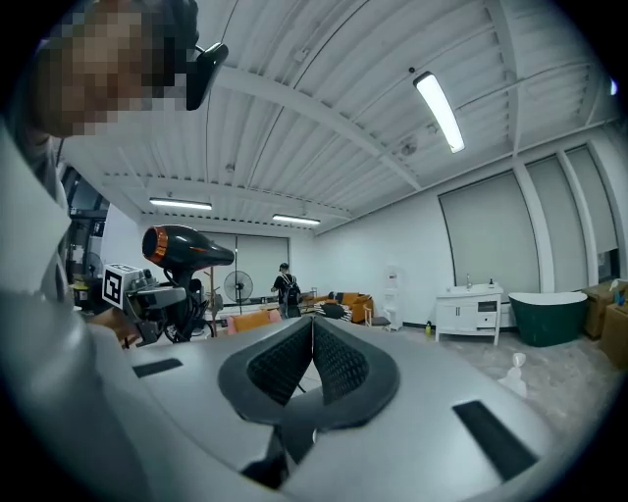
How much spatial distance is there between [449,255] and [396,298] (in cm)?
132.4

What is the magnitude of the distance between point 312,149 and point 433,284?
3.121m

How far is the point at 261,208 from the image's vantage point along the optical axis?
11.504 feet

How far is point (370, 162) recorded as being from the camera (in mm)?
2067

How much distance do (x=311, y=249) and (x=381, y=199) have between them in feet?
9.898

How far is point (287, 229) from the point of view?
5065mm

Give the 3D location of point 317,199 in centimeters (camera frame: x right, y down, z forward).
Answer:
(6.1, -106.7, 323.9)

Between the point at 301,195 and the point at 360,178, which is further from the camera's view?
the point at 301,195

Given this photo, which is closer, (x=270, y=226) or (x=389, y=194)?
(x=389, y=194)

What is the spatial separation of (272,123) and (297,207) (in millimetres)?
1867

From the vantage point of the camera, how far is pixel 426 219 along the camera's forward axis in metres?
2.554

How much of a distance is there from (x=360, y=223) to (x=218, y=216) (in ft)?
12.833

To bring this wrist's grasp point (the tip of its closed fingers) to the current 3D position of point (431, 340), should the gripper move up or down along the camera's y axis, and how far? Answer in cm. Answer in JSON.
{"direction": "down", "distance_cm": 149.0}

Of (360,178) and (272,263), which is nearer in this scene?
(360,178)

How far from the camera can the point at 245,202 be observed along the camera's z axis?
3095mm

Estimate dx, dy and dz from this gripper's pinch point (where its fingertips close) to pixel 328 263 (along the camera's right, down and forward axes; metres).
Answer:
(0.451, 0.479, 4.738)

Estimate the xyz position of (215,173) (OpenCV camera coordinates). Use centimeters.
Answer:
(-158.7, -118.6, 197.5)

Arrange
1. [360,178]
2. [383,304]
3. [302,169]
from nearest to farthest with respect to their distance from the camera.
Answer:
[302,169], [360,178], [383,304]

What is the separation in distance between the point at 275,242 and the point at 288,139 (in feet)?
11.886

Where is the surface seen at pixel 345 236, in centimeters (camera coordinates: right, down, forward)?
(91.7, -30.4, 430.7)

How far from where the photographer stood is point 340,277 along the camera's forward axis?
4.354 metres

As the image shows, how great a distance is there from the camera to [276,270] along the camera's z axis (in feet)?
15.573

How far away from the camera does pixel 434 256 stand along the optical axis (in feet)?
7.873

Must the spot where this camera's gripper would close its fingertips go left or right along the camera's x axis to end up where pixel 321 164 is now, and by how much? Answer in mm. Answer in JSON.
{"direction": "right", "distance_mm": 109}

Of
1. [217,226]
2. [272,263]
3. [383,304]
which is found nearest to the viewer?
[383,304]

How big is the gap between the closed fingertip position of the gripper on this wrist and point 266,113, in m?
1.870

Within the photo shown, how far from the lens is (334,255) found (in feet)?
15.304
